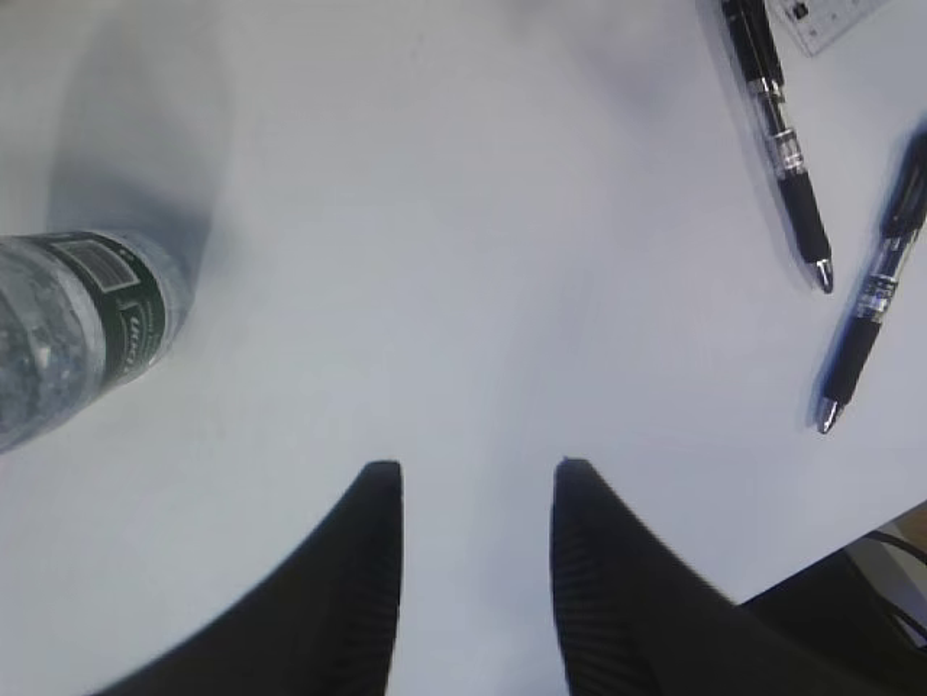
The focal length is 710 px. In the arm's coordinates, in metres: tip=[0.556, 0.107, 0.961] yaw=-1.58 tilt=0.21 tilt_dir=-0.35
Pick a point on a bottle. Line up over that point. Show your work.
Bottle: at (94, 303)
Spot straight below the gripper: (440, 322)
Error right in the image: about -0.106 m
Error up in the image: about 0.019 m
Image right, in the arm's axes = (cos(yaw), sin(yaw)) = (cos(-1.58), sin(-1.58)) = (-0.009, -1.000)
Image up, in the arm's axes = (-sin(yaw), cos(yaw)) = (1.000, -0.009)
Move = error right * image right + error up * image up = -0.106 * (-0.009, -1.000) + 0.019 * (1.000, -0.009) = (0.020, 0.106) m
Target = tip + move = (0.556, 0.107) + (0.020, 0.106) = (0.576, 0.213) m
Length of the move = sqrt(0.020^2 + 0.106^2) = 0.108 m
Lined up before the move (within 0.02 m)? 0.108 >= 0.02, so no
